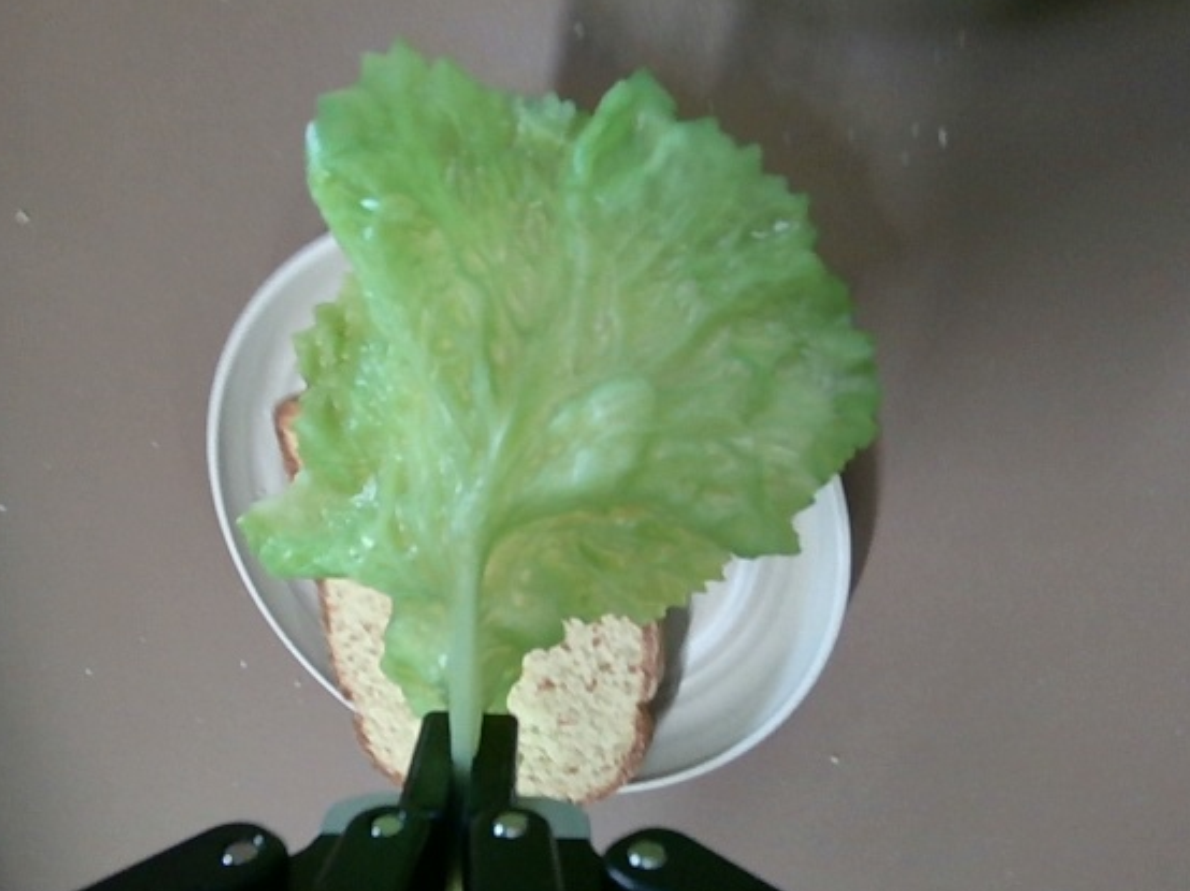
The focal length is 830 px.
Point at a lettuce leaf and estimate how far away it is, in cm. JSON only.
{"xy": [568, 404], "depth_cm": 16.5}
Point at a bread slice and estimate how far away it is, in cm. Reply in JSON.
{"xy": [589, 705], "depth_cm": 24.7}
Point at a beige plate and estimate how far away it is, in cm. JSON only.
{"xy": [761, 632], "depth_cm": 24.7}
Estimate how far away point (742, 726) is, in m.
0.25
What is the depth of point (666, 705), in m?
0.27
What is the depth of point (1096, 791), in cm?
24.9
